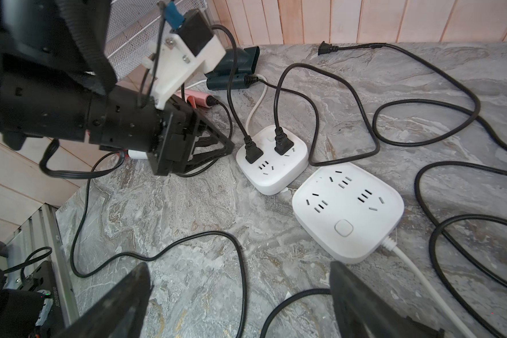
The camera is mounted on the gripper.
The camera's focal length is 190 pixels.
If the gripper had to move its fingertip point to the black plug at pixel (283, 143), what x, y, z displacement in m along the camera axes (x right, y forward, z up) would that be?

(0.064, 0.193, 0.078)

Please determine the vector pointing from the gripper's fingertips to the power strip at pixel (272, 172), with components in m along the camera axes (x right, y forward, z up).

(0.046, 0.191, 0.038)

